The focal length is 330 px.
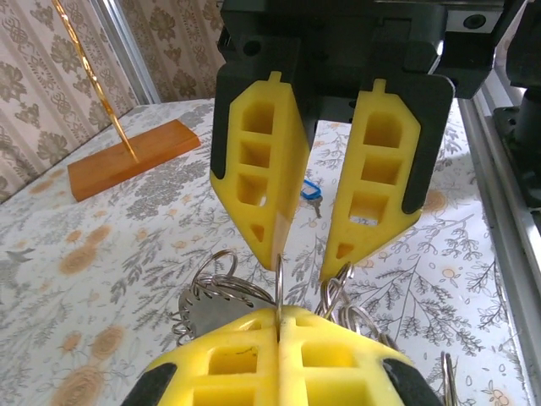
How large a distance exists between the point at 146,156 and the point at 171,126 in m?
0.104

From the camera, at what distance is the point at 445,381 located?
0.209 m

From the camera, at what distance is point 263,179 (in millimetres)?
112

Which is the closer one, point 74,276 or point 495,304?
point 495,304

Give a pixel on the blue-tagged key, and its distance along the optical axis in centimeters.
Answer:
[310, 190], 39.6 centimeters

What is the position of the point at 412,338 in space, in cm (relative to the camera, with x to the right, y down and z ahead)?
(10.0, 9.7, 23.5)

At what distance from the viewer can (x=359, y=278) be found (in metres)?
0.285

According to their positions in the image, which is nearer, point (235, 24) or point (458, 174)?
point (235, 24)

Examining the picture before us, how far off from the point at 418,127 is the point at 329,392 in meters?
0.075

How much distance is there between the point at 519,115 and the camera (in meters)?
0.357

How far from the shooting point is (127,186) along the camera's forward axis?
505mm

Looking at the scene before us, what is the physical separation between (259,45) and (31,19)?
71.5 centimetres

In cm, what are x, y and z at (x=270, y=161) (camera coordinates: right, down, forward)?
(-0.1, -1.4, 11.0)

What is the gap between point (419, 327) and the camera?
24.1cm

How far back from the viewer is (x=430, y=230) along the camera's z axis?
1.018ft

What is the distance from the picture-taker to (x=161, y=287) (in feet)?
1.069

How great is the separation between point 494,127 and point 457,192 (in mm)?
149

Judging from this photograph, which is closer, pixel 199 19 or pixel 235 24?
pixel 235 24
